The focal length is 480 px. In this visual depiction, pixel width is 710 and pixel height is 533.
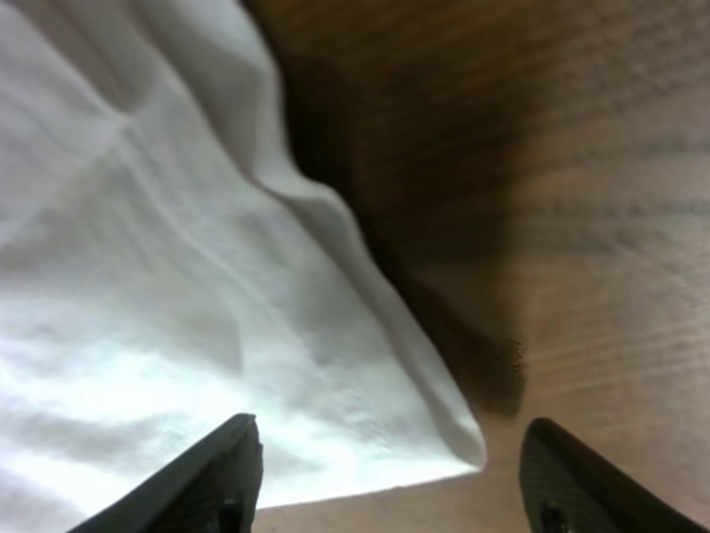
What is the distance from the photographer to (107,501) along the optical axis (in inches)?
6.72

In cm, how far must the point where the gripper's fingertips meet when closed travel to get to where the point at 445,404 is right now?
1.8

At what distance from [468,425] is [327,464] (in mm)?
41

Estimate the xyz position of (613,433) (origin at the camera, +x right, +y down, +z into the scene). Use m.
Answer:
(0.054, 0.035, 0.097)

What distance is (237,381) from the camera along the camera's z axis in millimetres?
123

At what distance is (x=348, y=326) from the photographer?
0.104 metres

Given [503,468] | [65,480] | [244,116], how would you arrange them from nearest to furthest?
[244,116]
[503,468]
[65,480]

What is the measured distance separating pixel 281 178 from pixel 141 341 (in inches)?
2.44

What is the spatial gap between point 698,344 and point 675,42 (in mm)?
52

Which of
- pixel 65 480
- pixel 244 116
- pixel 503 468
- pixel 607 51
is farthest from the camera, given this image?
pixel 65 480

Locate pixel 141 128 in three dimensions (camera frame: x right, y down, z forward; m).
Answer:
(-0.040, -0.026, 0.093)

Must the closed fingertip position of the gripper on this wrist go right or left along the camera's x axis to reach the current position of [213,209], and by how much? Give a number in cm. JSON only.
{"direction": "left", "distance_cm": 3.5}

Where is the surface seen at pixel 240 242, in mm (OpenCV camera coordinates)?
(-23, -5, 100)

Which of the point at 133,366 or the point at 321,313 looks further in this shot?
the point at 133,366

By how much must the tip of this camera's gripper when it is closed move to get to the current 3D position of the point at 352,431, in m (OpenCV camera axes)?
(-0.007, 0.006, 0.023)

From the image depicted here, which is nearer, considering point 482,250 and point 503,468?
point 482,250

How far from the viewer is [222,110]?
0.087 meters

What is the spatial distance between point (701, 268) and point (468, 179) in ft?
0.138

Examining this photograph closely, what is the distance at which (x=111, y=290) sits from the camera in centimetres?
11.8

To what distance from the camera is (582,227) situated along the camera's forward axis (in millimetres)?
79

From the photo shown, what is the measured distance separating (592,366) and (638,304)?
0.64 inches

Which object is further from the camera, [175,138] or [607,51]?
[175,138]

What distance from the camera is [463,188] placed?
0.271ft

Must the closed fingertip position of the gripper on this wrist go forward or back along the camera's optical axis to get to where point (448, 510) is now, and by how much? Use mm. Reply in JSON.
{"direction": "forward", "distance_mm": 29}

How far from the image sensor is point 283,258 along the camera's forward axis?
99mm

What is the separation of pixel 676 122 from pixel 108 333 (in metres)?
0.129

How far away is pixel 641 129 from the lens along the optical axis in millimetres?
70
